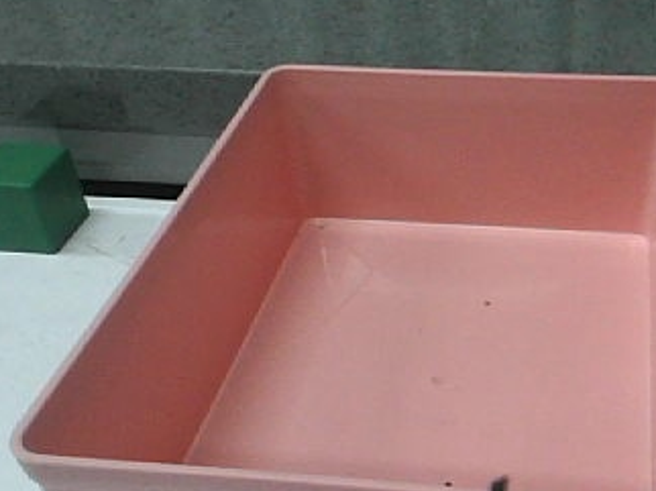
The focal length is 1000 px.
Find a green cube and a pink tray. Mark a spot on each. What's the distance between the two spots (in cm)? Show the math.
Green cube: pixel (19, 190), depth ≈ 59.1 cm
Pink tray: pixel (410, 294), depth ≈ 57.2 cm
Offset in the image plane ≈ 23.8 cm
Depth offset = 59.1 - 57.2 = 1.9 cm
Straight-line distance = √(offset in the image plane² + depth offset²) = √(23.8² + 1.9²) = 23.9 cm
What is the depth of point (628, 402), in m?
0.50
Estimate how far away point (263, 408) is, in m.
0.50
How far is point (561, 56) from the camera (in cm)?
60.3
